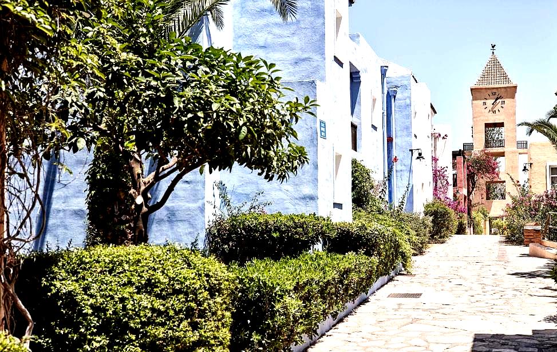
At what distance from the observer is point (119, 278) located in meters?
5.29

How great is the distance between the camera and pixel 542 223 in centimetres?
2630

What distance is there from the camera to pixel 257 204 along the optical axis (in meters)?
13.9

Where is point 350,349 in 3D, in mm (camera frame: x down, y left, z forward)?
(2347, -965, 8039)

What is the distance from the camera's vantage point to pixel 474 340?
333 inches

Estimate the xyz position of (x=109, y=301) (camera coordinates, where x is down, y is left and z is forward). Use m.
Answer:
(1.08, 1.45, 5.10)

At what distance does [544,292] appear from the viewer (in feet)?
42.3

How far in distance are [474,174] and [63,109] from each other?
149 feet

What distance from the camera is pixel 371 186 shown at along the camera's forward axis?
68.6ft

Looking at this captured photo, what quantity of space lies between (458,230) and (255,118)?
35616 millimetres

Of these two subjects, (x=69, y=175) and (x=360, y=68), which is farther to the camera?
(x=360, y=68)

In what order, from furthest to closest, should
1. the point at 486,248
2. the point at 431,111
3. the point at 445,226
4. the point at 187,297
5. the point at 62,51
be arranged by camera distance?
the point at 431,111, the point at 445,226, the point at 486,248, the point at 187,297, the point at 62,51

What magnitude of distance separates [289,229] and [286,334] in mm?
5186

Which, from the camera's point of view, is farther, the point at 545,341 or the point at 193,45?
the point at 545,341

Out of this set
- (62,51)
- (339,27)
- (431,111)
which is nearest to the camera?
(62,51)

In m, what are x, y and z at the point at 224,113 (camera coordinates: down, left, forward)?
(-0.64, 0.55, 6.13)

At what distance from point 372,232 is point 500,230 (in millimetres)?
32259

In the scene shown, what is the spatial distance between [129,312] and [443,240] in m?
27.3

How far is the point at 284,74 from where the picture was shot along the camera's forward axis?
15.5 metres

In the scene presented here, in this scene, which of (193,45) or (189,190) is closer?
(193,45)

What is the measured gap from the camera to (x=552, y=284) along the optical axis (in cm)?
1404

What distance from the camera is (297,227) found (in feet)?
40.4

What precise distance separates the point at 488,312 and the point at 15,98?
8.94 meters
